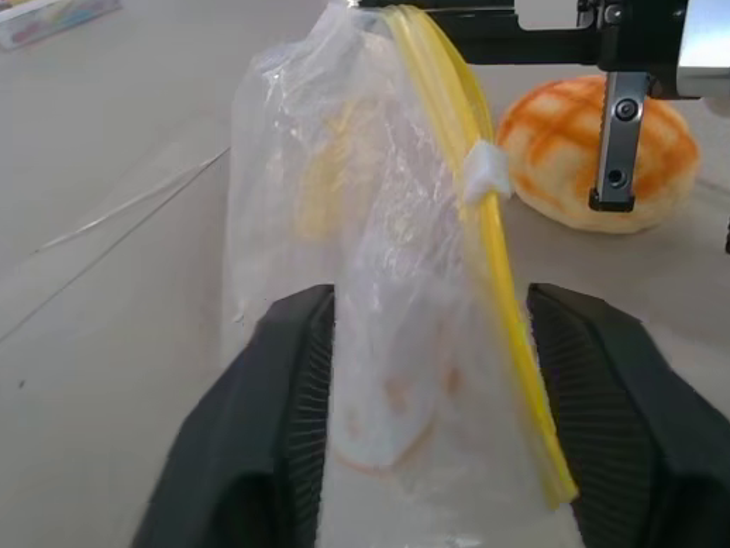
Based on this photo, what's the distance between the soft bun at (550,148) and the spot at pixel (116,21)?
314 mm
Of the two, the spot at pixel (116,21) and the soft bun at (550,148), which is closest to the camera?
the soft bun at (550,148)
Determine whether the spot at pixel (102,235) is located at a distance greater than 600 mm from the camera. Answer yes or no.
no
